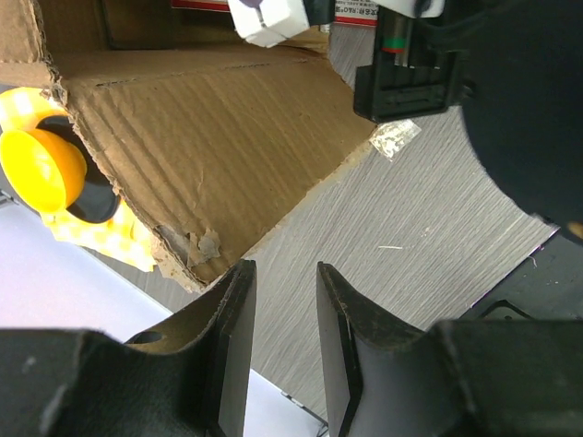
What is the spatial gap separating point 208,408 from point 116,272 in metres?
0.592

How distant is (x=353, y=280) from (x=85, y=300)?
0.462 meters

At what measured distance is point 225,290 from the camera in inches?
4.15

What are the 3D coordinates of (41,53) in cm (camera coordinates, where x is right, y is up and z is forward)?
(-7.0, 4.6, 10.0)

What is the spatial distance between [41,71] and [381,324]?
0.378 ft

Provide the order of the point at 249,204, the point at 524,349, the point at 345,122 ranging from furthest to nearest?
the point at 345,122, the point at 249,204, the point at 524,349

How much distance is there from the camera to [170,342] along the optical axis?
6.6 centimetres

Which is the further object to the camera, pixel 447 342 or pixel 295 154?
pixel 295 154

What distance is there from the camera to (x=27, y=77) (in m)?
0.109

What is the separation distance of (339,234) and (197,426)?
332 millimetres

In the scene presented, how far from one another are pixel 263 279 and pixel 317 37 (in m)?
0.288

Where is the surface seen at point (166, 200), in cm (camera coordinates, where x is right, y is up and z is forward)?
(-3.8, 0.5, 11.1)

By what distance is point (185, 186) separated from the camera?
11.8 cm

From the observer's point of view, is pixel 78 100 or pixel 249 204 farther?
pixel 249 204

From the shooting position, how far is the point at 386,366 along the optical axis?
4.7cm

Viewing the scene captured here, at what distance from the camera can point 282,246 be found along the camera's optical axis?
1.402 feet

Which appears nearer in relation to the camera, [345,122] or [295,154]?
[295,154]

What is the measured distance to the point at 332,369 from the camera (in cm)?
9.3

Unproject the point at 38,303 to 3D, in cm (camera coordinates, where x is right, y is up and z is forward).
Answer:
(-40.0, -13.5, 56.7)

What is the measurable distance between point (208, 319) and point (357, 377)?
1.53 inches

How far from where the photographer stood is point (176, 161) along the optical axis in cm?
12.0

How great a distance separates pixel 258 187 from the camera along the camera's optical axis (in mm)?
139

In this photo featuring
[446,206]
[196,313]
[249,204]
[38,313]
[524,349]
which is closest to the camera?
[524,349]
